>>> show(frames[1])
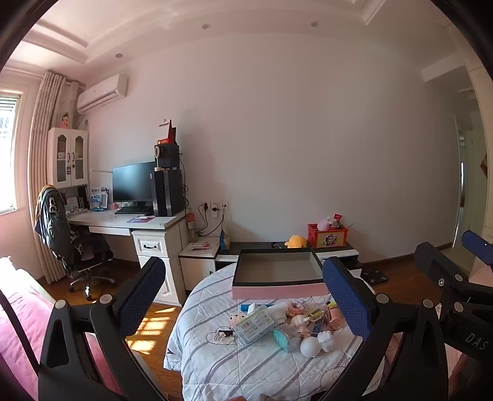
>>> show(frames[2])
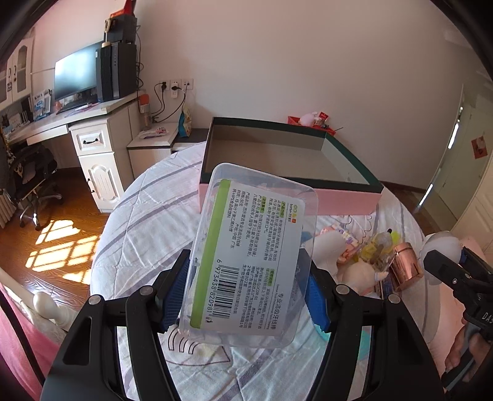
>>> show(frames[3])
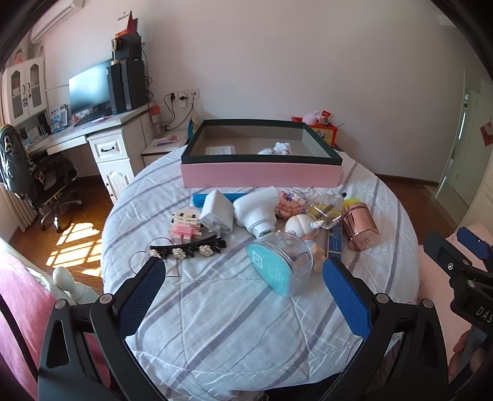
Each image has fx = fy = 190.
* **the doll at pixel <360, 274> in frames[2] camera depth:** 16cm
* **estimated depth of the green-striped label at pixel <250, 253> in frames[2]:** 8cm
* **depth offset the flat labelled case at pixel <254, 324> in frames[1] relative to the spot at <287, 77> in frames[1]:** -119cm
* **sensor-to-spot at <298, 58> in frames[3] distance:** 111cm
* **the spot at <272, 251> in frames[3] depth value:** 16cm
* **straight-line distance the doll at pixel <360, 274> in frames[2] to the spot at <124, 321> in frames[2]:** 20cm
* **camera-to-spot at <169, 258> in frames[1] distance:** 128cm
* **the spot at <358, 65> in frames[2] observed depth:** 105cm
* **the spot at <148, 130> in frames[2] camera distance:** 114cm
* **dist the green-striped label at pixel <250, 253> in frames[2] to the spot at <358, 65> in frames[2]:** 182cm
